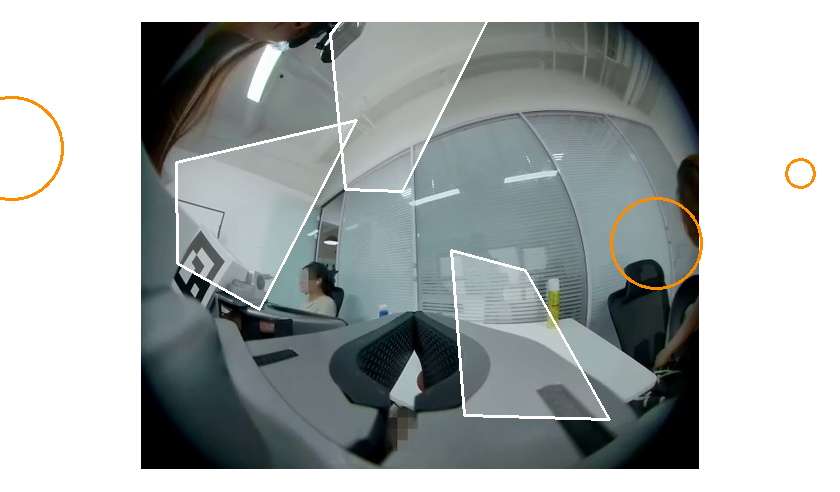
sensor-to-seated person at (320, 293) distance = 899 mm.
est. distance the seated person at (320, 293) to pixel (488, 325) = 1218 mm.
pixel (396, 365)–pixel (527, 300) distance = 800 mm.
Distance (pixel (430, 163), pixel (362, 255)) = 1026 mm.
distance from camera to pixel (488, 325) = 606 mm.
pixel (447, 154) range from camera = 941 mm.
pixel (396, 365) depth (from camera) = 67 mm.
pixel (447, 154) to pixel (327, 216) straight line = 2063 mm.
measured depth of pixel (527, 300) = 556 mm.
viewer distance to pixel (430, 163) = 1007 mm.
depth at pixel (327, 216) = 1951 mm.
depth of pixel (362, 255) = 1211 mm.
